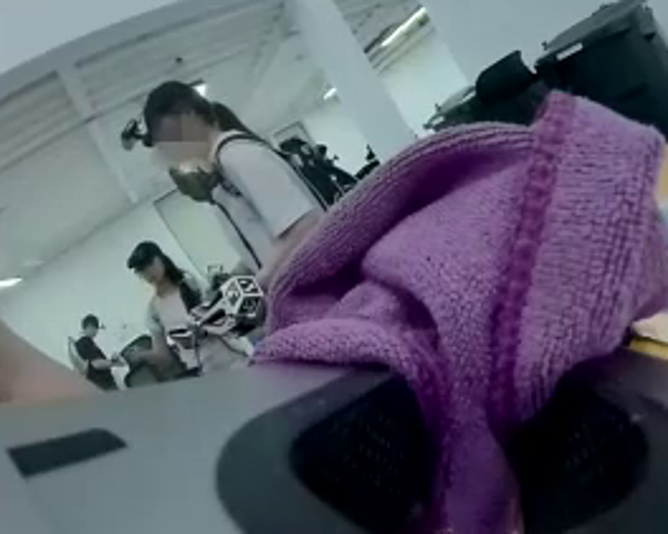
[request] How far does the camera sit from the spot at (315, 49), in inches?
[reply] 94.1
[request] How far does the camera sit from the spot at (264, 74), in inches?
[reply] 173.7
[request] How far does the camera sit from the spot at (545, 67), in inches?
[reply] 50.7
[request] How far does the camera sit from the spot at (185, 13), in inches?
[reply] 83.2
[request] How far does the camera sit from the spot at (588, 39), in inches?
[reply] 41.8
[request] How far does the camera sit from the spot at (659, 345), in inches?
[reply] 13.5
